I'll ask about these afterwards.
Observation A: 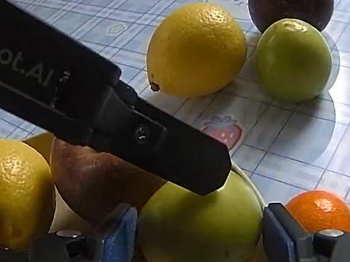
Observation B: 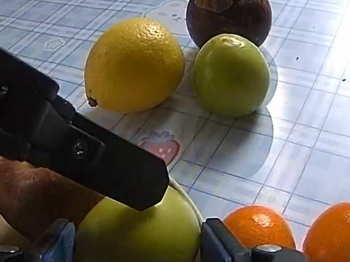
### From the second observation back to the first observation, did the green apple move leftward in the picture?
No

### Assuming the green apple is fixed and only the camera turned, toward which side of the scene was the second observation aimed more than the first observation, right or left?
Right

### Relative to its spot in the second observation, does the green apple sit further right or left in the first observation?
Right

